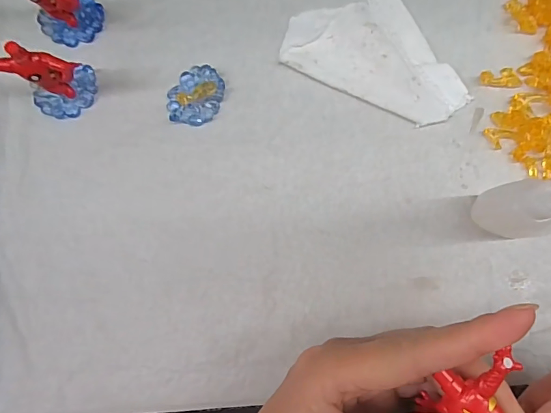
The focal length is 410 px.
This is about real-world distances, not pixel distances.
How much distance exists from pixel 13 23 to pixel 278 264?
0.216 metres

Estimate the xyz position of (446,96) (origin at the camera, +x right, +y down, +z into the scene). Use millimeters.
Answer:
(99, -63, 231)

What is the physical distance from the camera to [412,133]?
0.234 meters

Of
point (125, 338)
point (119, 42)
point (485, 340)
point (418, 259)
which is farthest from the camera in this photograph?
point (119, 42)

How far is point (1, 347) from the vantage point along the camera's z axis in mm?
255

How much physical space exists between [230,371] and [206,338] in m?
0.024

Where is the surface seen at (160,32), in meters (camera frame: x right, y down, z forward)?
(-0.066, -0.103, 0.270)

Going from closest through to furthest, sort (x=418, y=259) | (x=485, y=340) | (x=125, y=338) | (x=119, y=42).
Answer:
(x=485, y=340) → (x=418, y=259) → (x=125, y=338) → (x=119, y=42)

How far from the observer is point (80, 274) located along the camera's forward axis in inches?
10.06

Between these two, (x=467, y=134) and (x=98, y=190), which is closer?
(x=467, y=134)

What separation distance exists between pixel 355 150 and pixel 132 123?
0.136 metres

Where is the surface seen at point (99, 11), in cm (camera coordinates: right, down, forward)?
(-10.2, -11.4, 27.5)

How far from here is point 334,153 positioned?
0.240 metres

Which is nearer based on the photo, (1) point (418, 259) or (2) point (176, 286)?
(1) point (418, 259)

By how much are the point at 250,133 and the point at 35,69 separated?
11.2cm

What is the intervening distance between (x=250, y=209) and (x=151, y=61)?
0.109m

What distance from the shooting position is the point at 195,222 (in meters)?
0.249

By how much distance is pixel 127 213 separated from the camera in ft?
0.842

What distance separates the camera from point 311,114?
24.8cm

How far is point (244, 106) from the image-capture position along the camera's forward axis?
0.256 meters

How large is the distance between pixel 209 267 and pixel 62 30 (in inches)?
6.63

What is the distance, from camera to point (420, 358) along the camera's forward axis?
0.409 ft
